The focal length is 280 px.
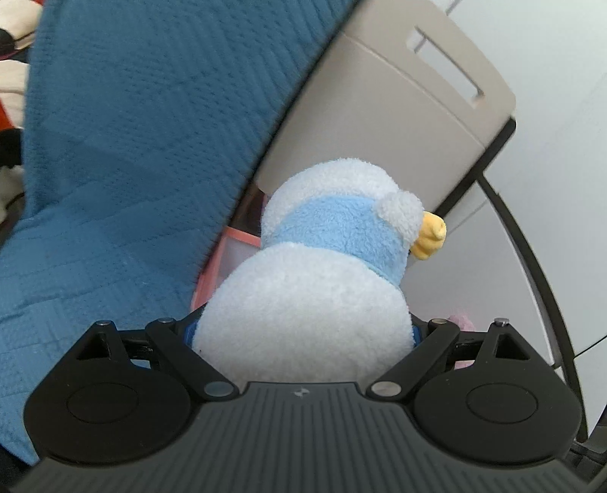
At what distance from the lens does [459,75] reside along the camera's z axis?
11.47 inches

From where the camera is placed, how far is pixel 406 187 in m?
0.41

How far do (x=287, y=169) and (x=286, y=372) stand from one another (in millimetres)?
335

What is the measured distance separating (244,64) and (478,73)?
0.31m

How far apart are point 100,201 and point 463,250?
2.078 feet

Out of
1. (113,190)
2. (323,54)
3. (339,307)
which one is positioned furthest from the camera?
(113,190)

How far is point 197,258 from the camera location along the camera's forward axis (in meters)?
0.41

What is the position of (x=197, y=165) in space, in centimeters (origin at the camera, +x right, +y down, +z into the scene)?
(-12.5, -9.1, 32.2)

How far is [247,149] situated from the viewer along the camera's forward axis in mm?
309

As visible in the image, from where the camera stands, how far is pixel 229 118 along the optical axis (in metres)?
0.29

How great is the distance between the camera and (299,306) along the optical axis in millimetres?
86

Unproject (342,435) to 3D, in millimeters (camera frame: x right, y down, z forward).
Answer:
(8, 38, 45)

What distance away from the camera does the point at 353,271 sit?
0.308 ft

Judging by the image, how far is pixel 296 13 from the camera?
211 mm

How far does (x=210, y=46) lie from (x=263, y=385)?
0.30m

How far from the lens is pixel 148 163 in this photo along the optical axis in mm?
318

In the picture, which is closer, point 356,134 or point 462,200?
point 356,134

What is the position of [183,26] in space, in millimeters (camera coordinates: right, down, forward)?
(-122, -223, 214)

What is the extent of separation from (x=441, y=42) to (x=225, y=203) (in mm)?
356

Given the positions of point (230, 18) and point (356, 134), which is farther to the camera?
point (356, 134)

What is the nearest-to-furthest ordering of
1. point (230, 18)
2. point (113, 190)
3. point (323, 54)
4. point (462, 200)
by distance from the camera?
1. point (230, 18)
2. point (323, 54)
3. point (113, 190)
4. point (462, 200)

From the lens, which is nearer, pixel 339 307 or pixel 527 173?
pixel 339 307
